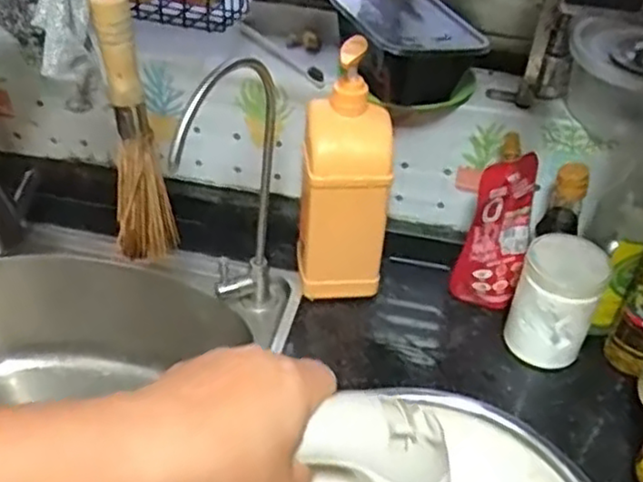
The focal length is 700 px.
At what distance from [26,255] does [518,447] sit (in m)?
0.60

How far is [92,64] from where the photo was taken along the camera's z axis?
1.877 feet

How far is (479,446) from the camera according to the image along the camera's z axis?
57.0cm

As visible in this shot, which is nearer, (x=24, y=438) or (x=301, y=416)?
(x=24, y=438)

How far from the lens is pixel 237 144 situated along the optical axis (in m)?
0.83

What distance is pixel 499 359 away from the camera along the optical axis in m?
0.75

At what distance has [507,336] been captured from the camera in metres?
0.75

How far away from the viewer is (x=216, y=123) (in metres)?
0.81

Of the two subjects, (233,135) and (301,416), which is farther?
(233,135)

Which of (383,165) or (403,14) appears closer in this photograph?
(383,165)

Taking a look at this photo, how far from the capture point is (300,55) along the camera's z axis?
807mm

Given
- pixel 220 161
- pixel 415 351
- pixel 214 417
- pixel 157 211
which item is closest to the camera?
pixel 214 417

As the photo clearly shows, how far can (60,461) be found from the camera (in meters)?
0.27

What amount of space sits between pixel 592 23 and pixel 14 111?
68.3 centimetres

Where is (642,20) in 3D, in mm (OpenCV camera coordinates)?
(314, -216, 682)

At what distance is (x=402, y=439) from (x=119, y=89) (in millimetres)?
396

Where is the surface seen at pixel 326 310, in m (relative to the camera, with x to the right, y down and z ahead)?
(0.006, 0.079, 0.791)

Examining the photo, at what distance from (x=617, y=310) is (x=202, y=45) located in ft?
1.78

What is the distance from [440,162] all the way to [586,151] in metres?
0.15

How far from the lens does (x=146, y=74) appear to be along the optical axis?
2.613 feet

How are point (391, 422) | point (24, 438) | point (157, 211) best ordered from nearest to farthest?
point (24, 438), point (391, 422), point (157, 211)

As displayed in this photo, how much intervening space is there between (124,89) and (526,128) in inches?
16.19

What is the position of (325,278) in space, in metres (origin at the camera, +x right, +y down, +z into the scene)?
(0.005, 0.041, 0.777)
